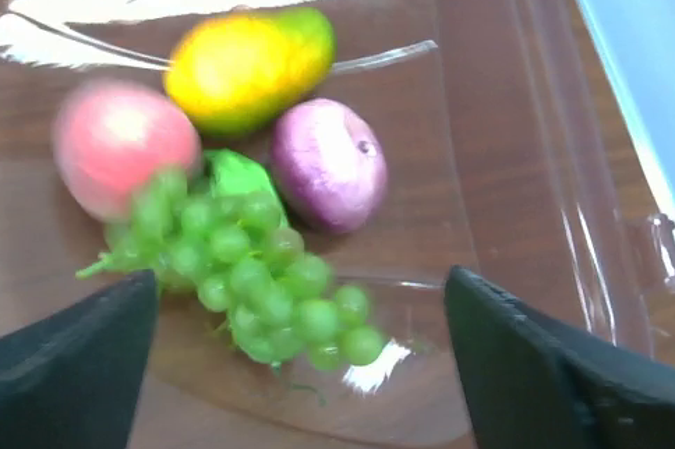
If this photo were flipped vertically, top to bottom, would the pink fruit at (123, 145) be on the right or left side of the yellow-green fruit at (244, 66)? -> Left.
A mislabeled point sits on the yellow-green fruit at (244, 66) although it was supposed to mark the pink fruit at (123, 145). Is the mistake an offset to the right or left? -> Right.
